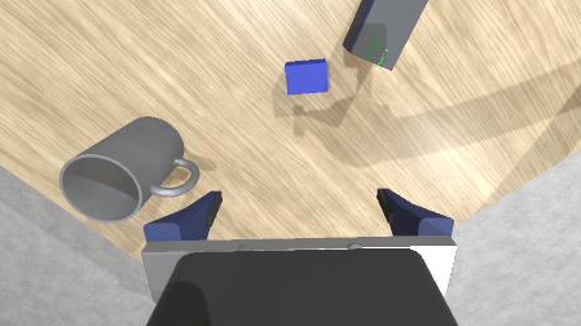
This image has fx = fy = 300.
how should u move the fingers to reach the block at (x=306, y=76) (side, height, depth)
Right: 0.8 centimeters; up: 2.1 centimeters; forward: 19.7 centimeters
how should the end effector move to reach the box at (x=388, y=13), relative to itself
Right: 7.8 centimeters; up: 8.2 centimeters; forward: 15.3 centimeters
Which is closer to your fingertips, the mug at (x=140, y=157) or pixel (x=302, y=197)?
The mug at (x=140, y=157)
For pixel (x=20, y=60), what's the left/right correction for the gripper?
Left: 31.9 centimeters
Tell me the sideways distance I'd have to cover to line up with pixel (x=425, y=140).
Right: 16.0 centimeters
